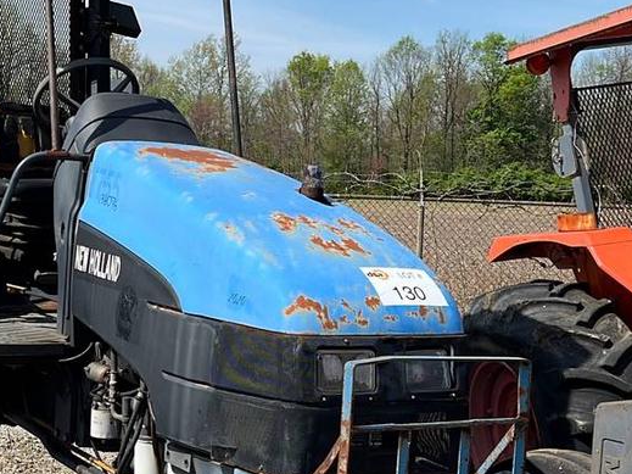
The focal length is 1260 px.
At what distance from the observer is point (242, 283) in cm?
321

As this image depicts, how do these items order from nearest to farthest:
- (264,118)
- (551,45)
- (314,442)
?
(314,442), (551,45), (264,118)

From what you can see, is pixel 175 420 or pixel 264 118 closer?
pixel 175 420

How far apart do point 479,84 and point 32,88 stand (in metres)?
43.0

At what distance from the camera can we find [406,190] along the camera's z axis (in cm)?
1144

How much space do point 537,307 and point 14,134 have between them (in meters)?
2.48

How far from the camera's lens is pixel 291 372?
3.09 meters

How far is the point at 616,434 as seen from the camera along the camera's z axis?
309 cm

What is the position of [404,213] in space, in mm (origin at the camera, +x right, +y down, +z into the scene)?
(994, -256, 14332)

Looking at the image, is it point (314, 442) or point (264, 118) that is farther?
point (264, 118)

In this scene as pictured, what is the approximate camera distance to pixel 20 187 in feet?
14.1

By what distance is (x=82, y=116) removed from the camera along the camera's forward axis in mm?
4032

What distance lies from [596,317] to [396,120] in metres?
42.9

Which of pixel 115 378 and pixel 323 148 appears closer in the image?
pixel 115 378

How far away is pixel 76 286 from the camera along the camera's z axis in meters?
3.82

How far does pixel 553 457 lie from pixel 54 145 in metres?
1.75

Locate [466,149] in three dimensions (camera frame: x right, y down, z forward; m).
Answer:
(5.18, -3.01, 44.19)

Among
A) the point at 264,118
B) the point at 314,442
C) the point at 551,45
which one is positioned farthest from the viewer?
the point at 264,118

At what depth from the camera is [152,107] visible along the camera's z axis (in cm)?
410

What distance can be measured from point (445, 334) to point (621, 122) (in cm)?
316

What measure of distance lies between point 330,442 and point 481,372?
2928 millimetres

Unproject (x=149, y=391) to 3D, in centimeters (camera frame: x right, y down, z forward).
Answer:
(-46, 43, 343)

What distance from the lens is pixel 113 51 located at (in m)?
5.84
